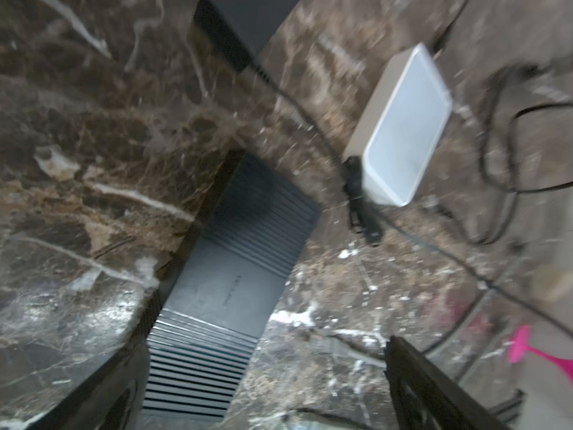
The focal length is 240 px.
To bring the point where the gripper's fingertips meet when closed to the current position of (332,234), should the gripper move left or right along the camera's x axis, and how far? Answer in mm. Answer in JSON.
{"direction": "right", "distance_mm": 46}

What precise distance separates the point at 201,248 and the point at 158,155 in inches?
2.15

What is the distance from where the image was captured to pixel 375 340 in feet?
0.849

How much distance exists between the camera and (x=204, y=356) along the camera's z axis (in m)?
0.131

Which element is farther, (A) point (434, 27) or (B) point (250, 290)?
(A) point (434, 27)

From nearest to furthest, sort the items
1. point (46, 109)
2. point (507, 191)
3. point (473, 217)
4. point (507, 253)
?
1. point (46, 109)
2. point (473, 217)
3. point (507, 191)
4. point (507, 253)

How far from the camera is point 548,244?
51.7 centimetres

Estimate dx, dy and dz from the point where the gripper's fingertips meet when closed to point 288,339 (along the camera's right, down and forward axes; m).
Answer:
(0.010, 0.043, 0.102)

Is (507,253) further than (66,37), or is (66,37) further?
(507,253)

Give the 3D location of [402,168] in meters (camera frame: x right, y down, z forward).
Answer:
(0.094, -0.035, 0.206)

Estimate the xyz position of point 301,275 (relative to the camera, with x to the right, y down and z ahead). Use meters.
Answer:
(0.011, 0.045, 0.194)

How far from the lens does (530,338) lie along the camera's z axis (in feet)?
1.768

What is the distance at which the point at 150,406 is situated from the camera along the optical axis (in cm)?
11.9

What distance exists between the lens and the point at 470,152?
1.011 feet

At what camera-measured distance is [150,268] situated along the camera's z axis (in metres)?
0.133

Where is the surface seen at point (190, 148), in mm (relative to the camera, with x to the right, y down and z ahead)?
(-57, -36, 136)

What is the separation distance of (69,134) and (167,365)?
11.8 cm

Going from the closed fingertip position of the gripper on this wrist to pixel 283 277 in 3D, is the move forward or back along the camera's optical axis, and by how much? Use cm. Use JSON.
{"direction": "forward", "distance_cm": 5.9}

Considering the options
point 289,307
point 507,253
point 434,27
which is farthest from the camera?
point 507,253

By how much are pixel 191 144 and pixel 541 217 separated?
0.614 m

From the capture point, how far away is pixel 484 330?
40.6cm

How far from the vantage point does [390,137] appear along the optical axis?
19.4 cm

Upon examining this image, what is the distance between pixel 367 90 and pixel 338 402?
271 mm

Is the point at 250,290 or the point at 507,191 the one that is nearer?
the point at 250,290

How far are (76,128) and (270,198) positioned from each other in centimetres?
10.1

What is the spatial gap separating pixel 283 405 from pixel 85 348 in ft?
0.514

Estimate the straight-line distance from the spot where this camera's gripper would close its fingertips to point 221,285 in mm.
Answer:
49
